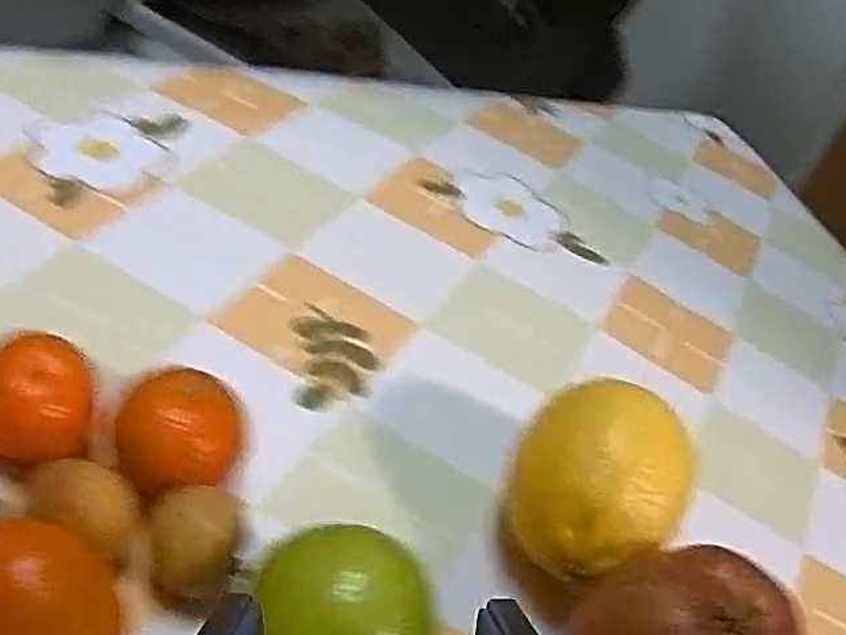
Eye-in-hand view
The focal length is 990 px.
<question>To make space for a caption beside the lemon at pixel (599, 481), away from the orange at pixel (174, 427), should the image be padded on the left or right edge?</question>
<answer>right</answer>
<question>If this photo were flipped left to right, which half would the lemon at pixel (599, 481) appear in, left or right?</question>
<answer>left</answer>
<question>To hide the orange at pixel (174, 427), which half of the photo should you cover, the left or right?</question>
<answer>left</answer>
